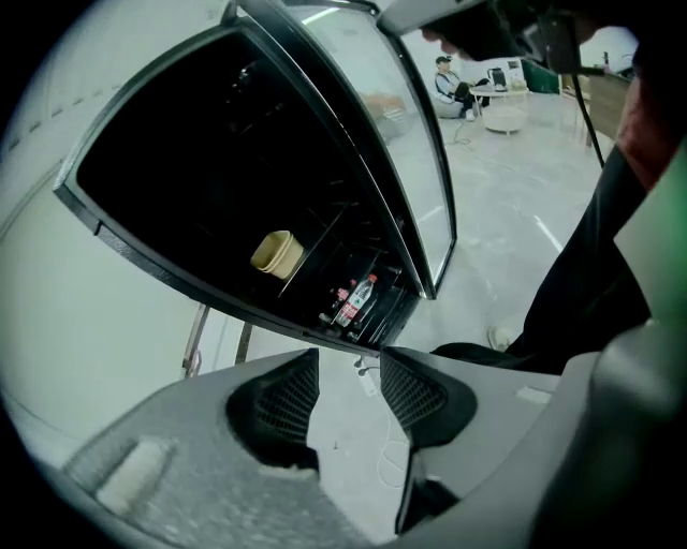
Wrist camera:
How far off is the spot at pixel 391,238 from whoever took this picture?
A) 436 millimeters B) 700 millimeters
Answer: A
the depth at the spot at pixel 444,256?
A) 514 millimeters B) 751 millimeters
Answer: B
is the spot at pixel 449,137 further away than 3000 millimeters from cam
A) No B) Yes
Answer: A
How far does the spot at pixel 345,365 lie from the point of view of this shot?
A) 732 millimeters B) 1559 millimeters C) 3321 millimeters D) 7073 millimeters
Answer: A
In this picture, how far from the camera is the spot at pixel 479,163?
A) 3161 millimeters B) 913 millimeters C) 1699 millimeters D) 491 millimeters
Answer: B
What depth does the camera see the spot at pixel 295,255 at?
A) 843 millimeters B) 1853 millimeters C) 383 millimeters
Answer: C
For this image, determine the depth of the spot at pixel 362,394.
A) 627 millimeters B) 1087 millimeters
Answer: A
